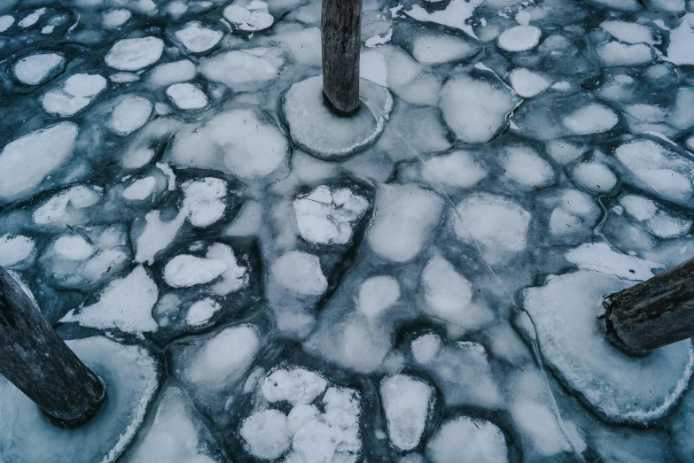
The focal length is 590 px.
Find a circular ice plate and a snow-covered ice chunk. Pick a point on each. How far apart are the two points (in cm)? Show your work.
Circular ice plate: at (331, 125), depth ~ 445.3 cm
Snow-covered ice chunk: at (231, 145), depth ~ 450.3 cm
Gap in the image plane ~ 76.7 cm
Depth gap = 450.3 - 445.3 = 5.0 cm
Distance = sqrt(gap in the image plane**2 + depth gap**2) = sqrt(76.7**2 + 5.0**2) = 76.9 cm
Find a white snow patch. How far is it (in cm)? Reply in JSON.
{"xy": [121, 305], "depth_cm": 382.7}
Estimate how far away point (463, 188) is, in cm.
430.3
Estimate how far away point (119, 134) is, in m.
4.584
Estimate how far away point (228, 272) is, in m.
3.946
